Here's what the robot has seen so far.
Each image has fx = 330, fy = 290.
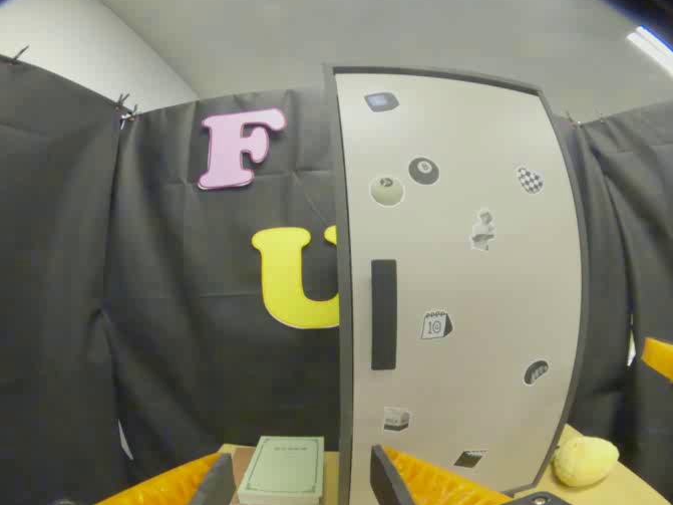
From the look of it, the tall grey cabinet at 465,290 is 38.8 cm from the camera.
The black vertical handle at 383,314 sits 35.8 cm from the camera.
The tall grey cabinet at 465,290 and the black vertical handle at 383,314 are 11.9 cm apart.
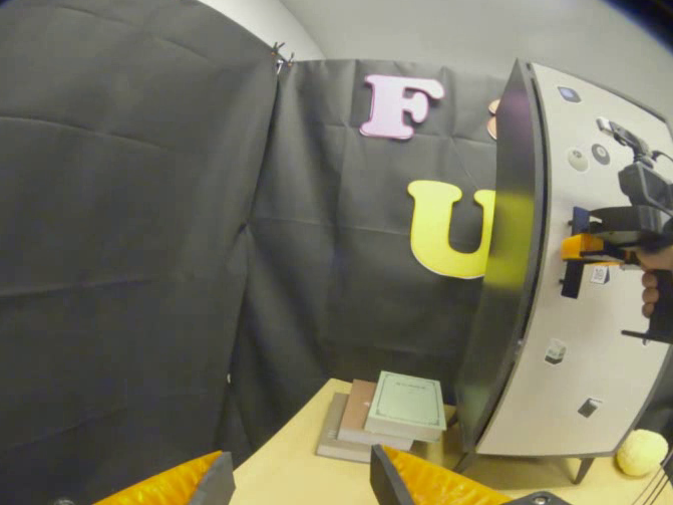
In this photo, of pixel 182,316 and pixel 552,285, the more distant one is pixel 182,316.
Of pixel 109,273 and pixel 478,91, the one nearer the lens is pixel 109,273.
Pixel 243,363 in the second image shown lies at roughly 108.0 cm from the camera.
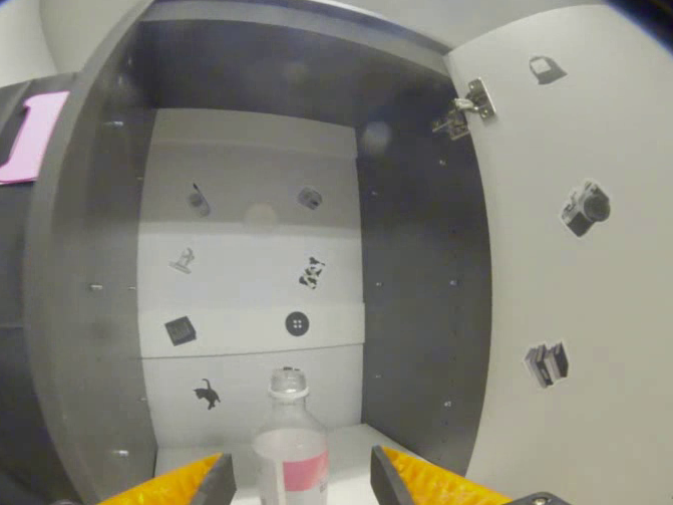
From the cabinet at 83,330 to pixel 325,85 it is 47.9 cm.
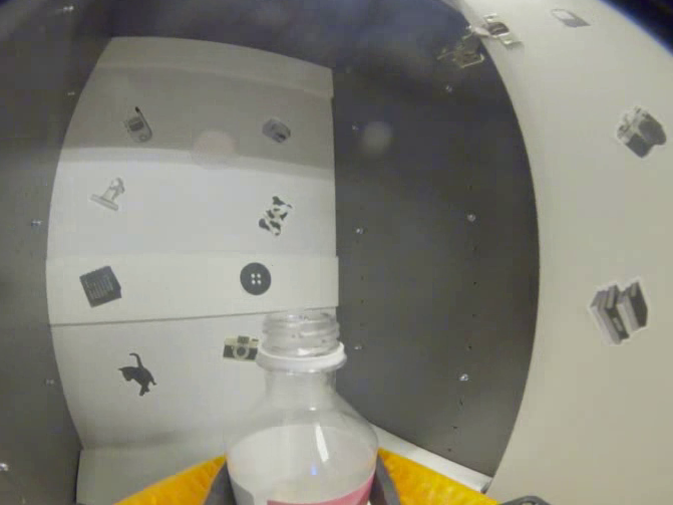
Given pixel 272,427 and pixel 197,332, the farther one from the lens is pixel 197,332.
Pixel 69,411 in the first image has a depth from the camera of 57.5 cm.
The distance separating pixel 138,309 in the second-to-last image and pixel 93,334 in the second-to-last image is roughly 22.9 cm.
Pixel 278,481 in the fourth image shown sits 8.1 cm from the camera.
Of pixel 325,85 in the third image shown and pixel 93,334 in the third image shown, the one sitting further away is pixel 325,85 in the third image shown.
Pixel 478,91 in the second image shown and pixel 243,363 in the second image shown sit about 151.1 cm from each other.
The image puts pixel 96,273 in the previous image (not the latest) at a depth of 21.5 cm.
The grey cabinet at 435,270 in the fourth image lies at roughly 32.6 cm from the camera.
